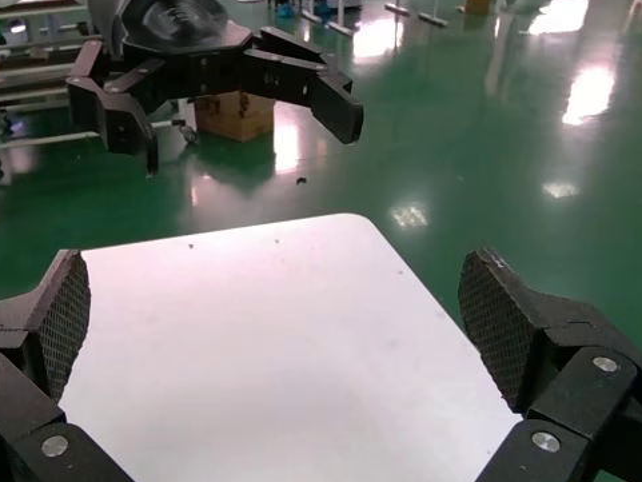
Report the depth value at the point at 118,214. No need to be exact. I'd estimate 8 feet.
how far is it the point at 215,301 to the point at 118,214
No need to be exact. Close to 6 feet.
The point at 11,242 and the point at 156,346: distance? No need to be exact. Estimated: 6 feet.
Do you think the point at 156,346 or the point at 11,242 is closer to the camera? I'd say the point at 156,346.
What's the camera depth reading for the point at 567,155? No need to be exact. I'd say 9 feet.
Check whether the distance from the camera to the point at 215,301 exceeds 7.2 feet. No
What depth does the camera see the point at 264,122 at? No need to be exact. It's about 11 feet away.
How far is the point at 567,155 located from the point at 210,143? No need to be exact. approx 6 feet
